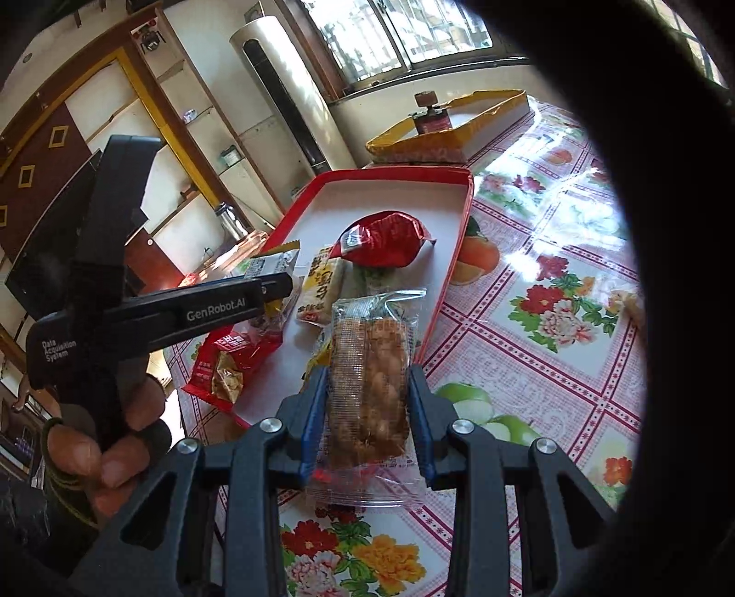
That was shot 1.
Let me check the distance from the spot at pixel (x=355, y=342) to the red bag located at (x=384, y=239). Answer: approx 10.9 cm
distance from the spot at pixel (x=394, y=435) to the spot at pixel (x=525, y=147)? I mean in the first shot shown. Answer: It comes to 39.9 cm.
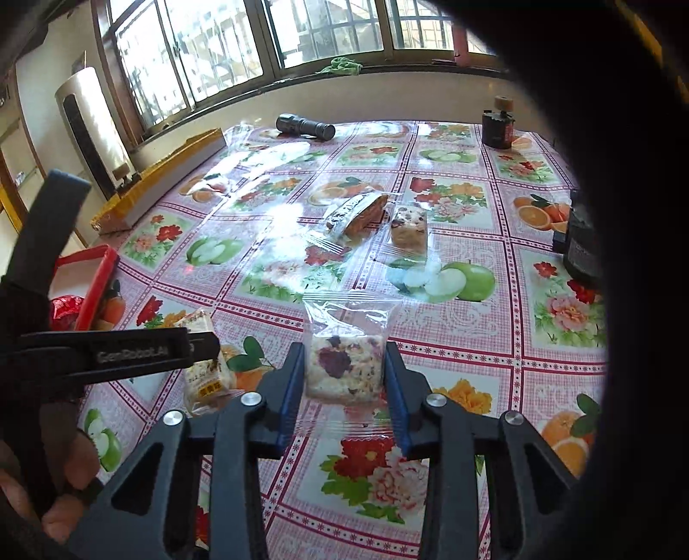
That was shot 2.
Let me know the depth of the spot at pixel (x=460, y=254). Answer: Maybe 20.8 cm.
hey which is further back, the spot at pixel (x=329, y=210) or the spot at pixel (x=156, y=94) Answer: It would be the spot at pixel (x=156, y=94).
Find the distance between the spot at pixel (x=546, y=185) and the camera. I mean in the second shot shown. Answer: 25.6 cm or so.
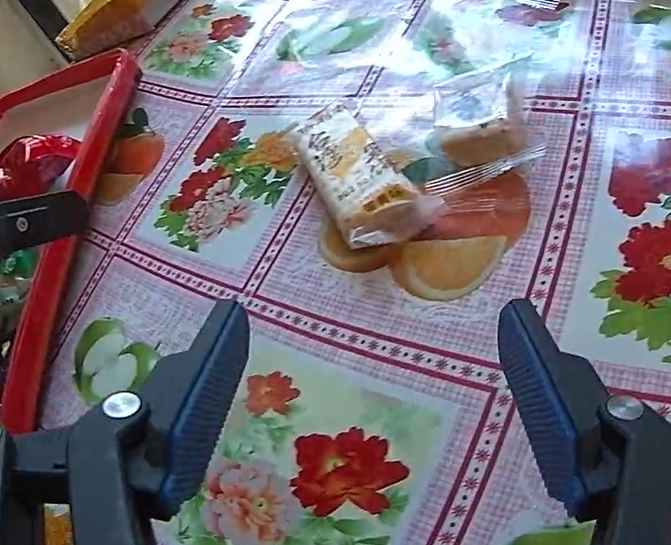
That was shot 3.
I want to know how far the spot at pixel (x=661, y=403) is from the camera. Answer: About 12.0 cm from the camera.
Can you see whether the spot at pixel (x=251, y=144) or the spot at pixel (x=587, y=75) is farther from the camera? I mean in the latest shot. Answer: That would be the spot at pixel (x=251, y=144).
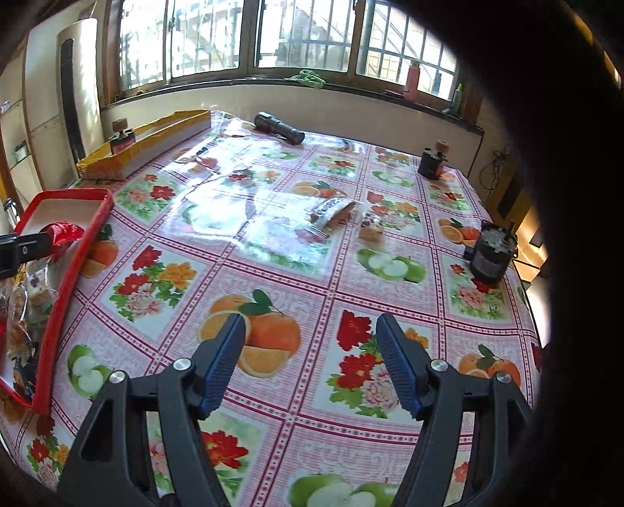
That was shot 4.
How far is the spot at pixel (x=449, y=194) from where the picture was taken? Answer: The depth is 43.3 cm.
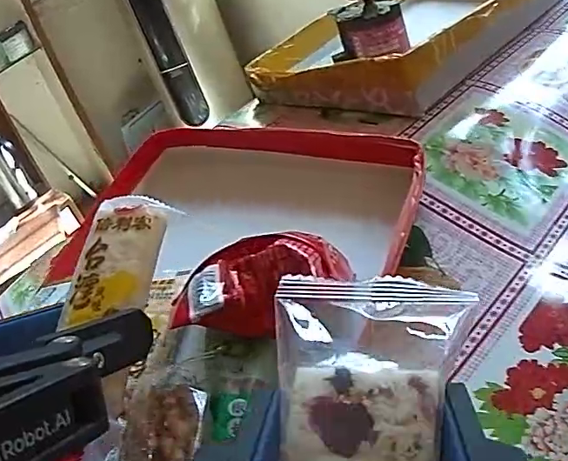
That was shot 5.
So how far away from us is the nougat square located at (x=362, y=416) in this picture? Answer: Somewhere near 10.8 cm.
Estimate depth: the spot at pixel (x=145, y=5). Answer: About 181.2 cm.
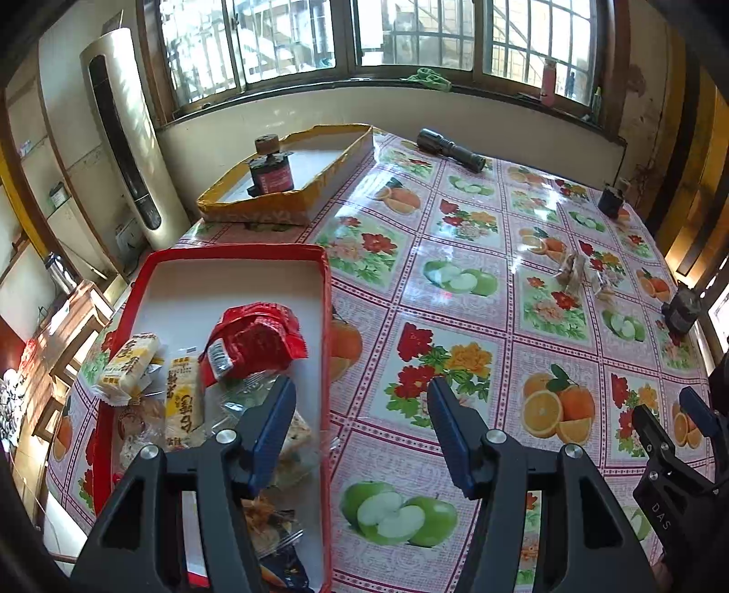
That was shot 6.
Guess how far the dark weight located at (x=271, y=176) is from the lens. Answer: 33.9 cm from the camera.
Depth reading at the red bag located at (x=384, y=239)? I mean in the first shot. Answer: 20.2 cm from the camera.
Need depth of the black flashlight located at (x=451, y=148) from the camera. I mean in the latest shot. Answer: Roughly 48.8 cm.
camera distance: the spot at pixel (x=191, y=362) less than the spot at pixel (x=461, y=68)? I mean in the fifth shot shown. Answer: yep
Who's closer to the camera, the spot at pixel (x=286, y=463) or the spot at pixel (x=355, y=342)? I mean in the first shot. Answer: The closer one is the spot at pixel (x=286, y=463).
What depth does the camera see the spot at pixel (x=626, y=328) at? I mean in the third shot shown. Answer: Around 13.7 cm.
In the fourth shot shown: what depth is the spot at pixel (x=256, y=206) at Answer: That's 32.3 cm.
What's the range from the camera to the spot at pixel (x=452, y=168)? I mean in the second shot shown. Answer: Estimated at 31.0 cm.
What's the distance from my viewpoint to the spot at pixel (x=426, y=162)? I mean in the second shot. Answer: Somewhere near 32.9 cm.
